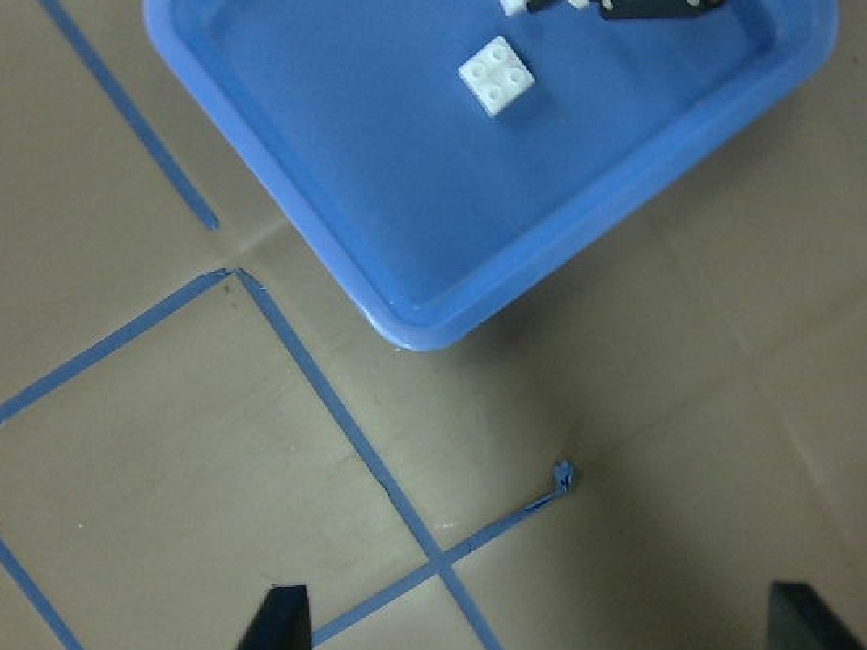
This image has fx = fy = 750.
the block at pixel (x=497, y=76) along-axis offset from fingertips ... 12.5 inches
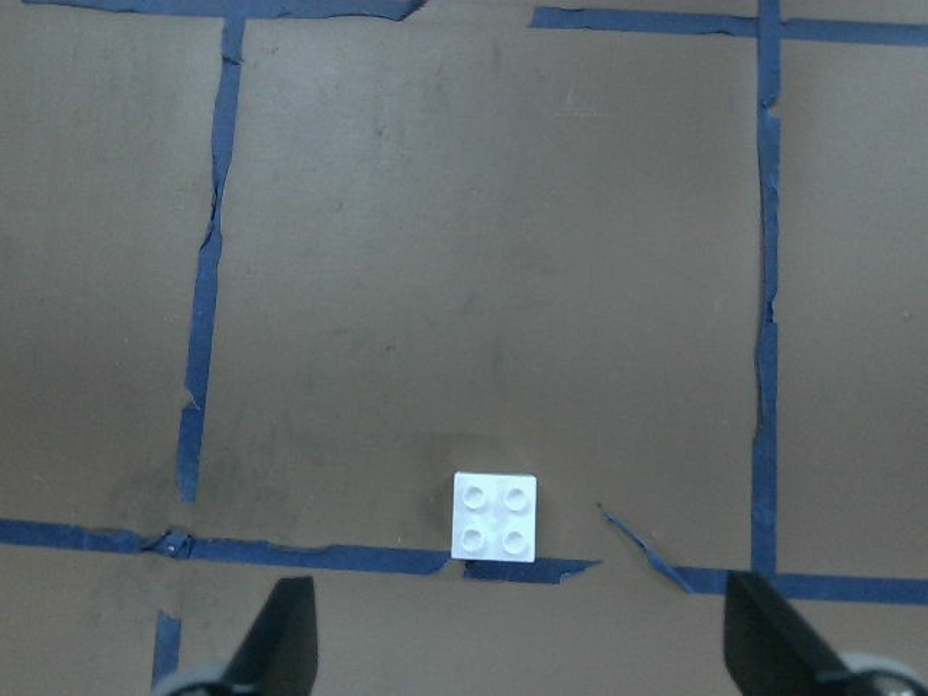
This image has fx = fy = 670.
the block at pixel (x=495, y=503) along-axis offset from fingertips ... 3.8 inches
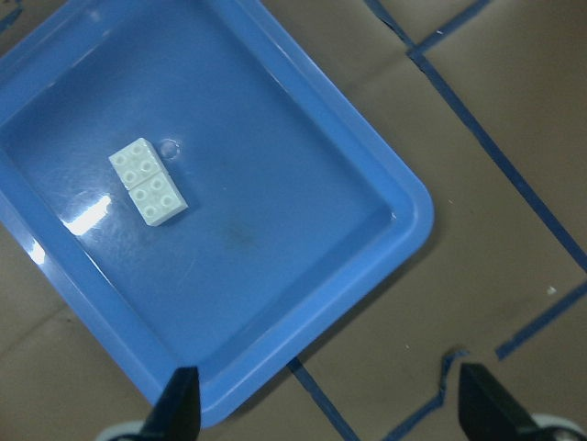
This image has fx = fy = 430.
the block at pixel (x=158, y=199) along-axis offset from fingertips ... 8.4 inches
